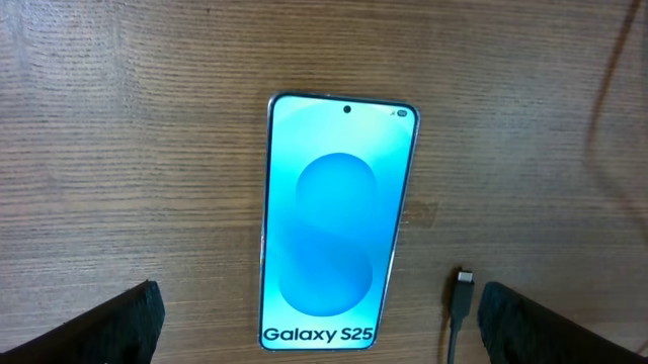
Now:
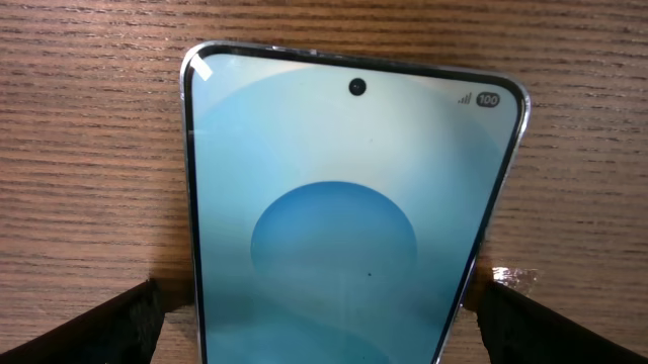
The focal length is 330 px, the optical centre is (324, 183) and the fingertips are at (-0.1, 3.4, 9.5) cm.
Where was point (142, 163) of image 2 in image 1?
[237, 150]
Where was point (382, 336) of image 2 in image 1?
[363, 242]
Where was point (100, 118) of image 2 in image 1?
[219, 127]
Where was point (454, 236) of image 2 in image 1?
[393, 179]
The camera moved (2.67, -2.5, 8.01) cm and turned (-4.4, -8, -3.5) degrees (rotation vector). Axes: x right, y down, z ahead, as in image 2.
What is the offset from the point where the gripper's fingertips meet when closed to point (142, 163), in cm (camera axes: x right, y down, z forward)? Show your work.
Match in image 1: (237, 150)
Lens distortion: small
Corrected for the turn = (237, 150) rotated by (4.4, 8, 3.5) degrees = (287, 122)
Parallax in x = 287 - 142 = 145 px
Pixels from centre = 287 - 324 = -37 px
Depth = (focal length · move right - pixels from centre · move ahead) / parallax = (330 · 2.67 - (-37) · 8.01) / 145 = (881.1 - (-296.37)) / 145 = 1177.47 / 145 = 8.1 cm
Right of the camera = (x - centre x) · depth / focal length = (142 - 324) · 8.1 / 330 = -4.5 cm
Down from the camera = (y - centre y) · depth / focal length = (163 - 183) · 8.1 / 330 = -0.5 cm
Offset = (right, down, depth) - fingertips = (-4.5, -0.5, 8.1) - (-0.1, 3.4, 9.5) = (-4.4, -3.9, -1.4) cm
Would closing now pinch that exact spot? no
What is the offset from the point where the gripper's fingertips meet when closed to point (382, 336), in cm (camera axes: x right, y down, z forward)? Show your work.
Match in image 1: (363, 242)
Lens distortion: small
Corrected for the turn = (363, 242) rotated by (4.4, 8, 3.5) degrees = (407, 221)
Parallax in y = 221 - 336 = -115 px
Pixels from centre = 221 - 183 = 38 px
Depth = (focal length · move down - pixels from centre · move ahead) / parallax = (330 · (-2.5) - 38 · 8.01) / (-115) = (-825 - 304.38) / (-115) = -1129.38 / (-115) = 9.8 cm
Right of the camera = (x - centre x) · depth / focal length = (382 - 324) · 9.8 / 330 = 1.7 cm
Down from the camera = (y - centre y) · depth / focal length = (336 - 183) · 9.8 / 330 = 4.5 cm
Offset = (right, down, depth) - fingertips = (1.7, 4.5, 9.8) - (-0.1, 3.4, 9.5) = (1.8, 1.1, 0.3) cm
Would closing now pinch that exact spot? maybe
